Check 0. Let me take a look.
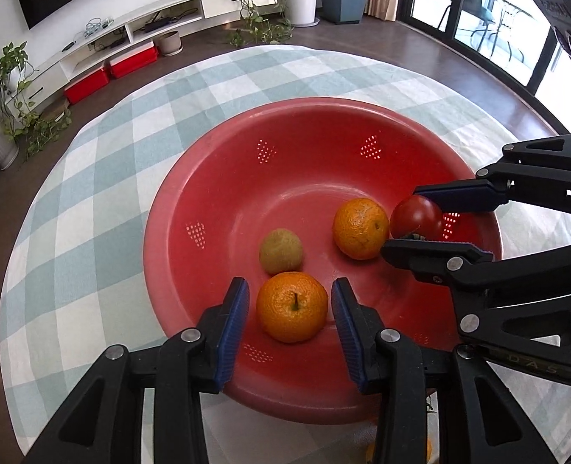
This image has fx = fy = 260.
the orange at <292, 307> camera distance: 5.0 in
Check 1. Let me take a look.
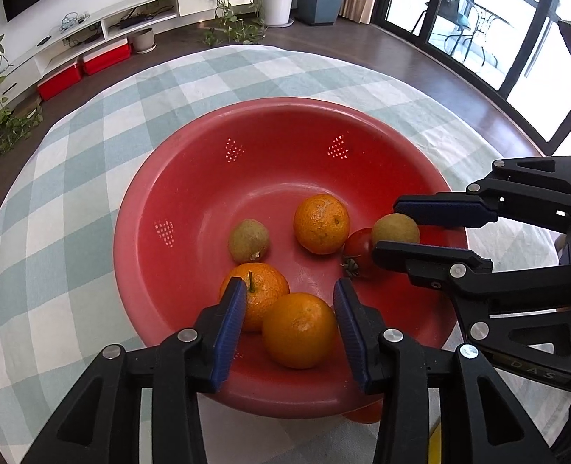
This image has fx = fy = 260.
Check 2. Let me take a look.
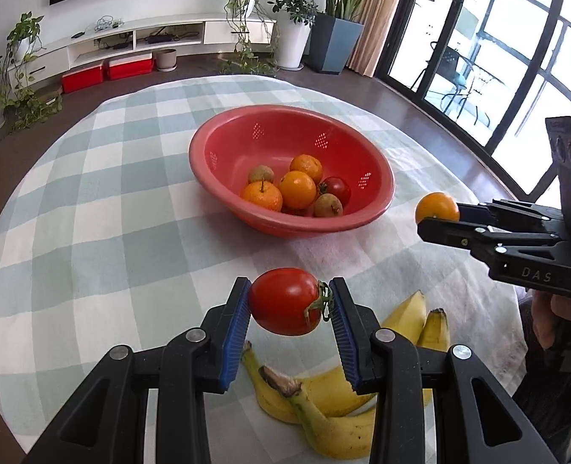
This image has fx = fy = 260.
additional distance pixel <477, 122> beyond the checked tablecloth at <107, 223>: 58.9 in
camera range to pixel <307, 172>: 10.4 in
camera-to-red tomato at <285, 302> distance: 4.0 in
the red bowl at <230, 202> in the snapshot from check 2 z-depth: 7.0 in
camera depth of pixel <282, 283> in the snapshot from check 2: 4.2 in
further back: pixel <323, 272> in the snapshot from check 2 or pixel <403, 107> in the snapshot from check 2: pixel <403, 107> in the snapshot from check 2
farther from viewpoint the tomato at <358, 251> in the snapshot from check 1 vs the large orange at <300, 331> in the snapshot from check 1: the tomato
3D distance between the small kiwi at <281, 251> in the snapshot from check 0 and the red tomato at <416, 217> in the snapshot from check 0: 3.1 in
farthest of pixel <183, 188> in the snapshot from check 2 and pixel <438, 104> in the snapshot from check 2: pixel <438, 104> in the snapshot from check 2
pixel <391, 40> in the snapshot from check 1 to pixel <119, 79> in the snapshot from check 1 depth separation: 20.9 in
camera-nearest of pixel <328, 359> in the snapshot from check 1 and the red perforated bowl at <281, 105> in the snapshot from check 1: pixel <328, 359> in the snapshot from check 1
